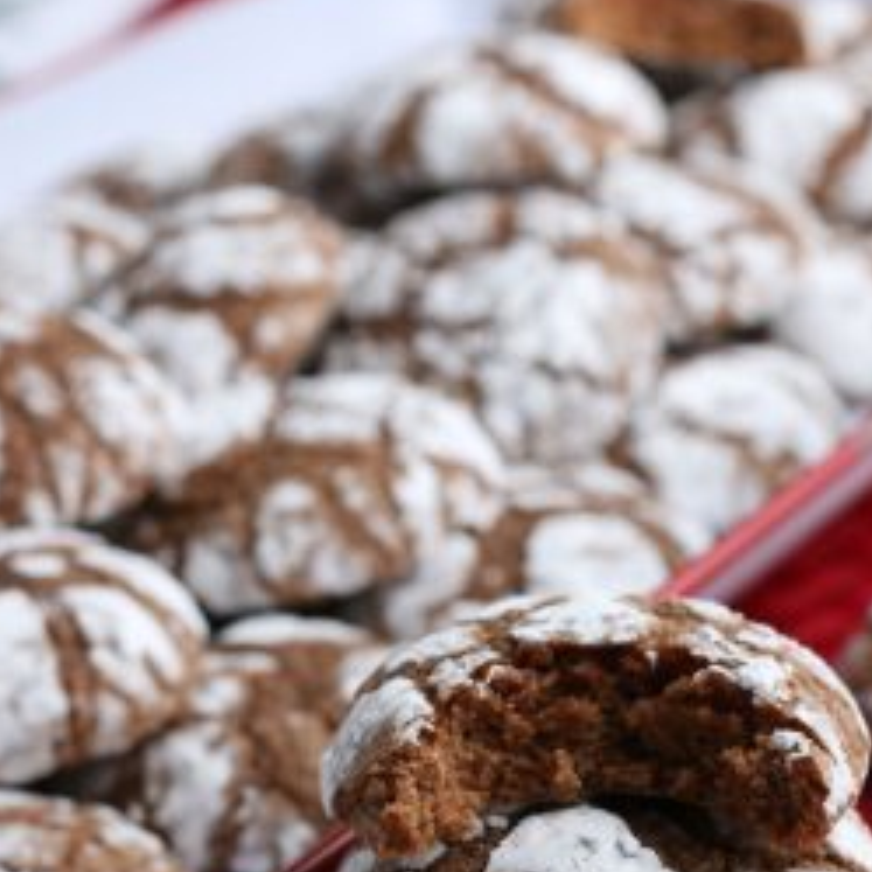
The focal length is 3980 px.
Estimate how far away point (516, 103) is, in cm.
69.6
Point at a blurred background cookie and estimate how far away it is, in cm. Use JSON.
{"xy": [327, 495], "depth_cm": 59.7}
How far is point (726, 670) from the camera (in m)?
0.451
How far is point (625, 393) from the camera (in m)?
0.658
